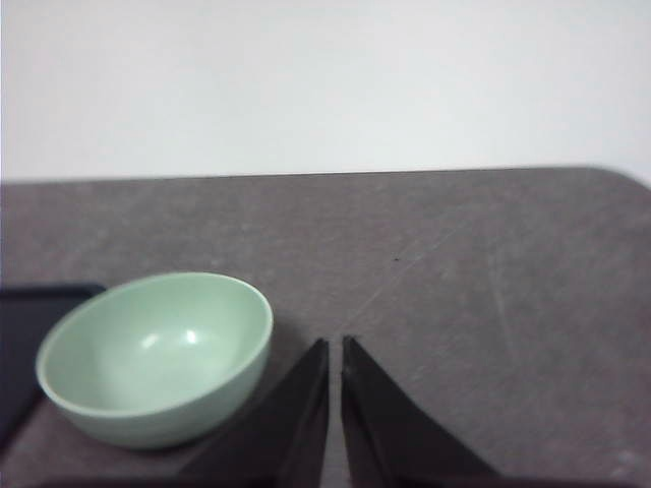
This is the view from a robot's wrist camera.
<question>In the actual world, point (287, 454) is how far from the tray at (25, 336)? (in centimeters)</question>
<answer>39.1 centimeters</answer>
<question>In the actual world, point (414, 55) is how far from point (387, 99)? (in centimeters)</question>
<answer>6.9 centimeters</answer>
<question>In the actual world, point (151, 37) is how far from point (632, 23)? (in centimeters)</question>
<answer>65.7 centimeters</answer>
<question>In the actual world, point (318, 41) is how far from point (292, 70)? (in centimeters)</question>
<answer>5.4 centimeters</answer>
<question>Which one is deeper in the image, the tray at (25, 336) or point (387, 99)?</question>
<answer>Point (387, 99) is the farther one.</answer>
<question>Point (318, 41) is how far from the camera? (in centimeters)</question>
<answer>Maybe 63.5 centimeters.</answer>
